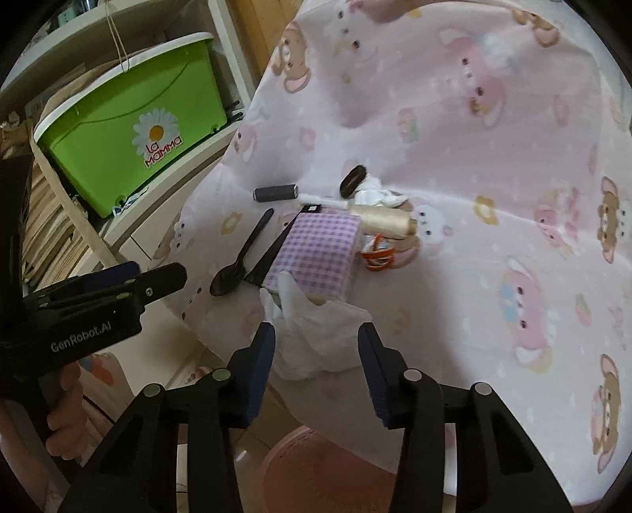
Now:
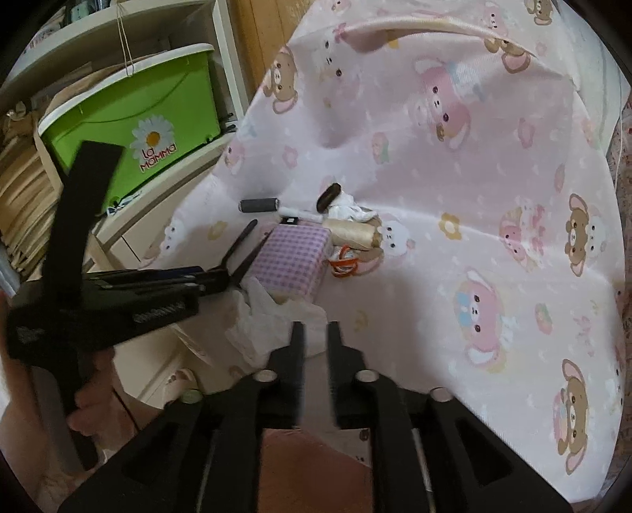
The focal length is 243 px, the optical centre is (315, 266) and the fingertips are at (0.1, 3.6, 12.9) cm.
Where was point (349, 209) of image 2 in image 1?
[378, 193]
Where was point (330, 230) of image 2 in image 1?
[360, 217]
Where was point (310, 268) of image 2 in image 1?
[343, 263]
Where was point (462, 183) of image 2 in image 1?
[498, 163]
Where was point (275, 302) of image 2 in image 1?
[313, 304]
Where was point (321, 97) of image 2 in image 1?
[338, 73]
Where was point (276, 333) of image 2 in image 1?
[309, 341]
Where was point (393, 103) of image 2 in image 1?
[419, 77]
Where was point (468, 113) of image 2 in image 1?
[502, 87]
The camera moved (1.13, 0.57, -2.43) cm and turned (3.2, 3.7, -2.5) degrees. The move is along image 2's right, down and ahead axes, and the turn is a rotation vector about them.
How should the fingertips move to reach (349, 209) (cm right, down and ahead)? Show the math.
In image 1: (378, 193)
Lens distortion: too large to triangulate
Depth ≈ 23.5 cm
Right of the camera ≈ 3.4 cm
Down from the camera ≈ -5.7 cm
From the fingertips = (right, down, depth) - fingertips = (3.4, -5.7, 23.5) - (0.1, 3.6, 12.9) = (3.3, -9.3, 10.6) cm
Between the fingers? no
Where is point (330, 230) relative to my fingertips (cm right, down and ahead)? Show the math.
In image 1: (360, 217)
Lens distortion: too large to triangulate
Depth ≈ 20.5 cm
Right of the camera = (x - centre x) × depth / focal length = (330 - 315) × 20.5 / 243 = 1.3 cm
Down from the camera = (y - centre y) × depth / focal length = (230 - 266) × 20.5 / 243 = -3.0 cm
From the fingertips = (right, down, depth) - fingertips = (1.3, -3.0, 20.5) - (0.1, 3.6, 12.9) = (1.2, -6.6, 7.6) cm
Between the fingers? no
